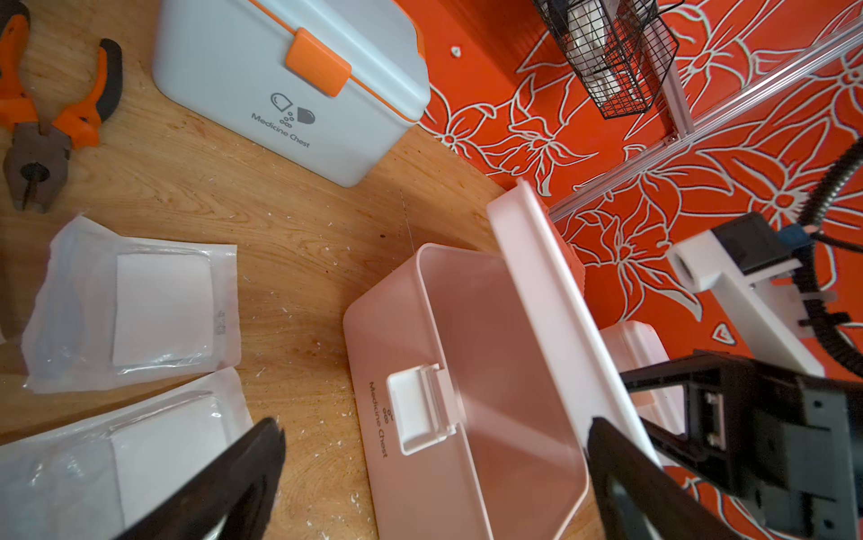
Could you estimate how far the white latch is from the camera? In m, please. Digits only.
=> 0.194
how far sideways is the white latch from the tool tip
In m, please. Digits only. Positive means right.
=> -0.006
